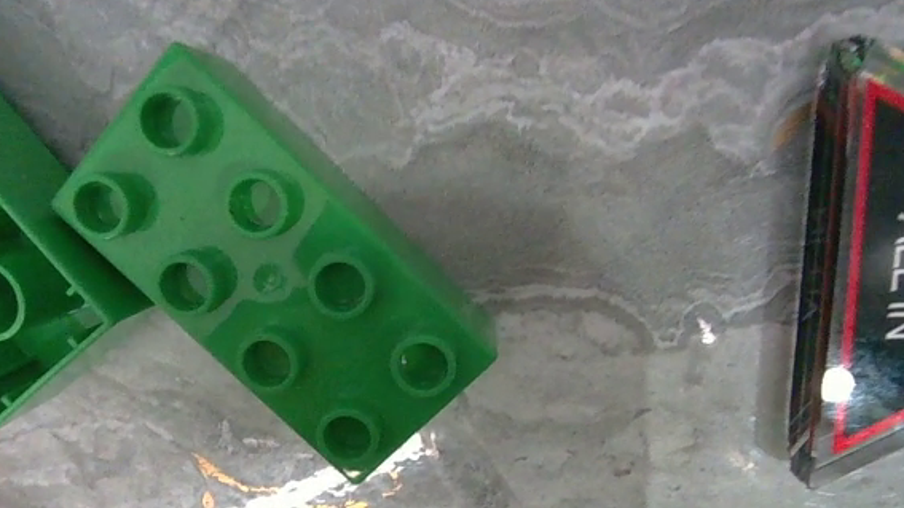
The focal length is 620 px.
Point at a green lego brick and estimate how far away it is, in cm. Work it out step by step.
Location: (204, 196)
Edges: (120, 116), (438, 410)
Size in the image = √((438 − 120)² + (410 − 116)²) = 433 px
Physical size ≈ 6.2 cm
Depth = focal length × physical size / size in the image = 620 × 6.2 / 433 = 8.9 cm
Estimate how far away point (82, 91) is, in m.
0.106
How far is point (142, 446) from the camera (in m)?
0.122
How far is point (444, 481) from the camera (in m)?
0.118
